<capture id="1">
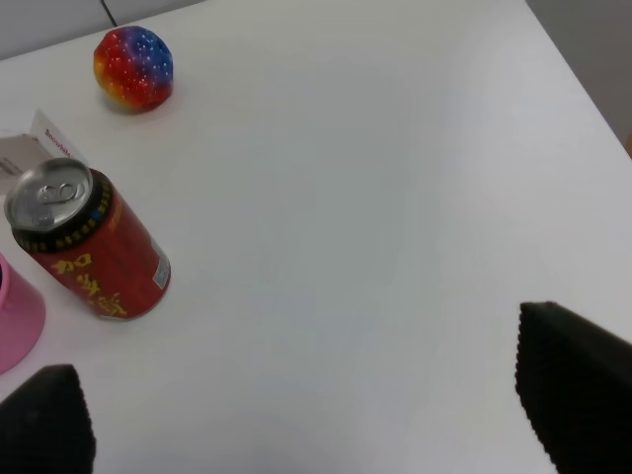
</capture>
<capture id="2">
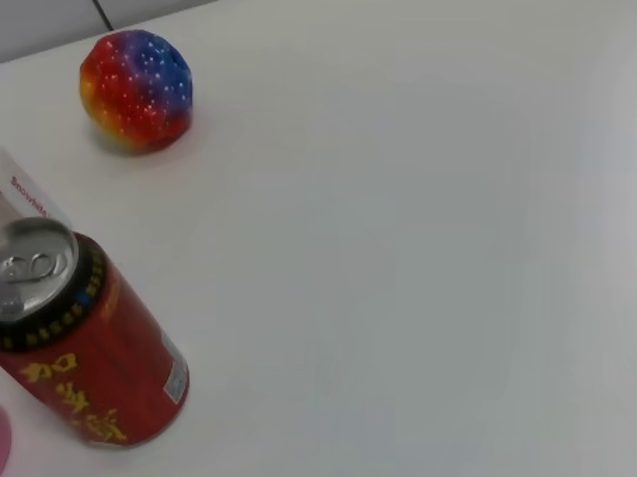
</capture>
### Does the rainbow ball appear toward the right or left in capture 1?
left

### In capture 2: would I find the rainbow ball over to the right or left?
left

